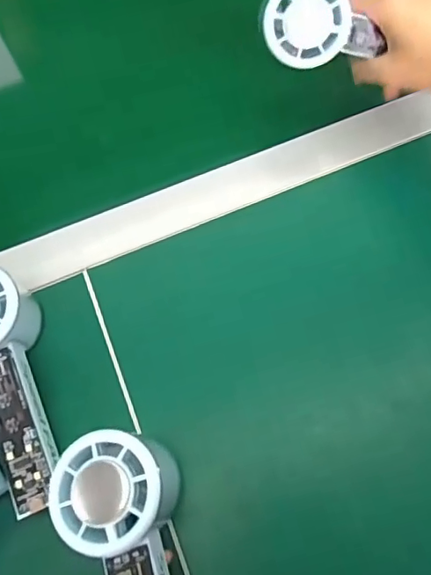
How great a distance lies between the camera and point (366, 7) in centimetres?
35.4

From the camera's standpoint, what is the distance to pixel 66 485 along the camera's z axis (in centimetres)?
27.9

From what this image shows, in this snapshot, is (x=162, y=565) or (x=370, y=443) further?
(x=370, y=443)

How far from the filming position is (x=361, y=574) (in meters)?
0.702

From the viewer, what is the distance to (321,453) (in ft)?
2.486

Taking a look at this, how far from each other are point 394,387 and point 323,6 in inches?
20.98

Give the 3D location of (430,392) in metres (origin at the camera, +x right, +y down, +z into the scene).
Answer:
(0.281, 0.135, 0.704)

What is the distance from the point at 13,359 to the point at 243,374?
0.493 metres

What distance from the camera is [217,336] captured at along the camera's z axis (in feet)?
2.600

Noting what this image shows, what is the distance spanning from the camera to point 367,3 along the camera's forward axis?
0.354 m

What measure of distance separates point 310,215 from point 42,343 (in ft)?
1.566

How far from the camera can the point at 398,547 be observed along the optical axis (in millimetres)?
694

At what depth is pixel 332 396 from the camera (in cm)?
76.5

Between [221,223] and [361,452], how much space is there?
14.56 inches

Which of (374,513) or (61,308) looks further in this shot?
(374,513)

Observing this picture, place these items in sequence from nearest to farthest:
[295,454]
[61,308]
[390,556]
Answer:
[61,308] → [390,556] → [295,454]

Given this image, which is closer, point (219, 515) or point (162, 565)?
point (162, 565)

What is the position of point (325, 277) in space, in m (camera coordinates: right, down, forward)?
(0.158, -0.016, 0.758)

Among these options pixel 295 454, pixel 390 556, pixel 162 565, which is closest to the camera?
pixel 162 565

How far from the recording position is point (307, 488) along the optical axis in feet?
2.466

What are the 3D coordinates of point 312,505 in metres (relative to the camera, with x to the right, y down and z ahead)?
(0.132, 0.291, 0.745)

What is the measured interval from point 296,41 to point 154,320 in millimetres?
500

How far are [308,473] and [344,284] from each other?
10.46 inches
